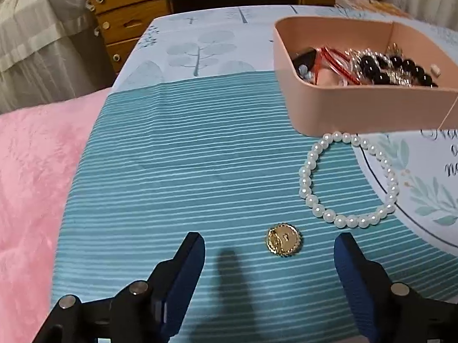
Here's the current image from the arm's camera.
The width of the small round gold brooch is 2.0 centimeters.
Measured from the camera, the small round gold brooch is 14.0 centimeters away.
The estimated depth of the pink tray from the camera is 17.3 centimeters.
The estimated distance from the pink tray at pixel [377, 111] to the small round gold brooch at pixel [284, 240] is 11.4 centimeters.
